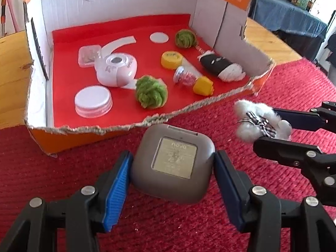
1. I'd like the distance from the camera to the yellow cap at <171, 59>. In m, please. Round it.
I'd estimate 0.25 metres.
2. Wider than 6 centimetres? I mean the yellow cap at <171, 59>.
No.
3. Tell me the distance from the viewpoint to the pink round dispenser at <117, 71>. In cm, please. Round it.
It's about 20 centimetres away.
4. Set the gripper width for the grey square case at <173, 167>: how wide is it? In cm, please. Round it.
Maybe 5 centimetres.
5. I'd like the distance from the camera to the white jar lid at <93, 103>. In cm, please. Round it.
Close to 17 centimetres.
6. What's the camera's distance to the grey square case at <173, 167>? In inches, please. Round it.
About 4 inches.
